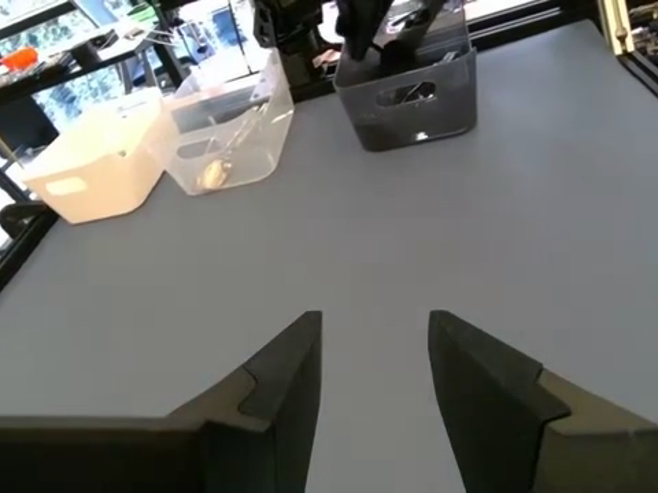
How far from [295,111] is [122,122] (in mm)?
269

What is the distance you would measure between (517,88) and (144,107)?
50.7cm

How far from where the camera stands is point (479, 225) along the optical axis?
1.164 ft

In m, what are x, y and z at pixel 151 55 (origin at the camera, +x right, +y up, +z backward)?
(-0.941, 1.014, -2.356)

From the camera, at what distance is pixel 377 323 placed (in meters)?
0.317

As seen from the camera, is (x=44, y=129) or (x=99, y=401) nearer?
(x=99, y=401)

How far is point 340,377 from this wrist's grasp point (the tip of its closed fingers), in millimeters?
196

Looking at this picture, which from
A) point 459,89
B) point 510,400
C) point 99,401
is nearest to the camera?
point 510,400

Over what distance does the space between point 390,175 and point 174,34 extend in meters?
2.104

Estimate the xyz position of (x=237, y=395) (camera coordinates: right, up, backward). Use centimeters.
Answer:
(-1.3, -2.1, -6.4)

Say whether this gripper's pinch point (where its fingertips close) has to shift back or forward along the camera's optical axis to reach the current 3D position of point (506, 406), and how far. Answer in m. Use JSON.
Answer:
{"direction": "back", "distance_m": 0.042}

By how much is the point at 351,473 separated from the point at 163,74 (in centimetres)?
259.4

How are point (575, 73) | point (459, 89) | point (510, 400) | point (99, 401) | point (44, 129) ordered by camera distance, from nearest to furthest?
point (510, 400)
point (99, 401)
point (459, 89)
point (575, 73)
point (44, 129)

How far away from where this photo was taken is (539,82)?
0.475 meters

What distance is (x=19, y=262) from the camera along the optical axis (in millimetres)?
551

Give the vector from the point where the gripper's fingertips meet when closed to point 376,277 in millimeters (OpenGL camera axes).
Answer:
(26, -4, -240)

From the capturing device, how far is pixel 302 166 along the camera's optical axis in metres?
0.504

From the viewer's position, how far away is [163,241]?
0.484 metres

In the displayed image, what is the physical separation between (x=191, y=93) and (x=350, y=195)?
0.304 metres

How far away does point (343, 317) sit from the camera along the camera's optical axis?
0.330m

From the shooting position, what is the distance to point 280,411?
0.197 ft

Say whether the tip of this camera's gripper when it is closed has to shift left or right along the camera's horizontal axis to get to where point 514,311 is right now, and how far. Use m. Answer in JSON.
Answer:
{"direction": "right", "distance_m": 0.110}

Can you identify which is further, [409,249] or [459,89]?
[459,89]

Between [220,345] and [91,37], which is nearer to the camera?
[220,345]

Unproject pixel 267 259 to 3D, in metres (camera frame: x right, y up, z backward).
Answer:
(-0.056, -0.012, -0.406)

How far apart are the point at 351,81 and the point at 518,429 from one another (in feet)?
1.515

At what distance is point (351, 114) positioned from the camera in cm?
44.6
